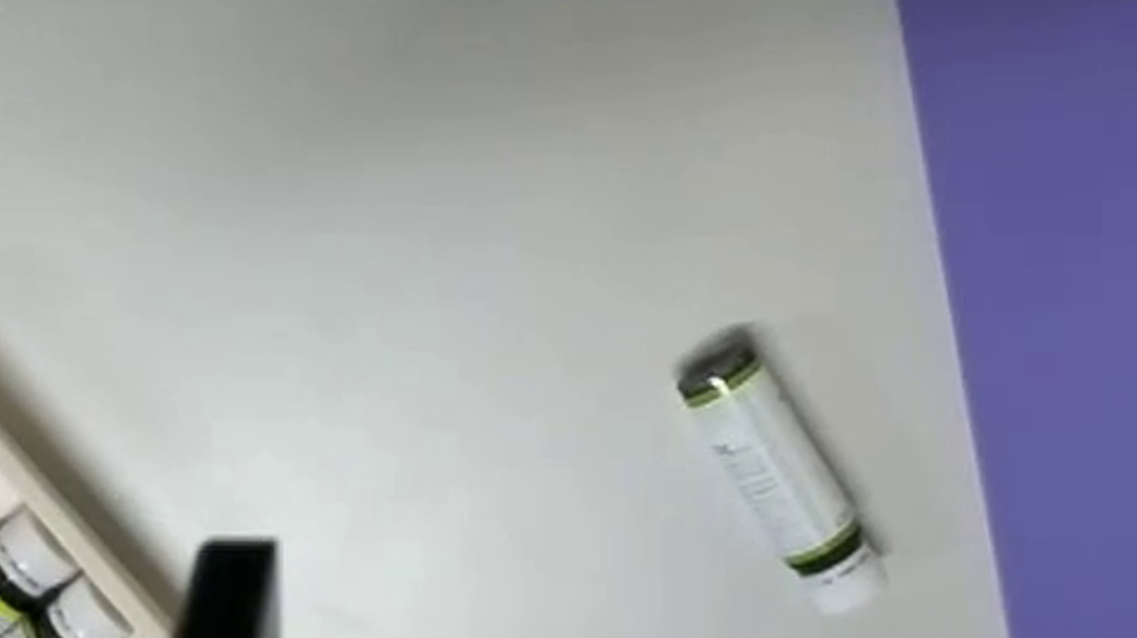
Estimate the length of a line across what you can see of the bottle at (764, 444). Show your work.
Physical size: about 8.8 cm
Opposite edges: (702, 346), (862, 600)
Apparent size = sqrt((862 - 702)^2 + (600 - 346)^2) = 300 px
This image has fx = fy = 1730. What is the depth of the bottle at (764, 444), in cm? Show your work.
Depth = focal length * physical size / apparent size = 1730 * 8.8 / 300 = 50.7 cm
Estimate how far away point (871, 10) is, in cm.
48.0
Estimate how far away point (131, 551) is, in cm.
49.3
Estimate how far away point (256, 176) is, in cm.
47.9
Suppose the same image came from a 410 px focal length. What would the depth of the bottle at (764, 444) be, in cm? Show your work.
Depth = focal length * physical size / apparent size = 410 * 8.8 / 300 = 12.0 cm
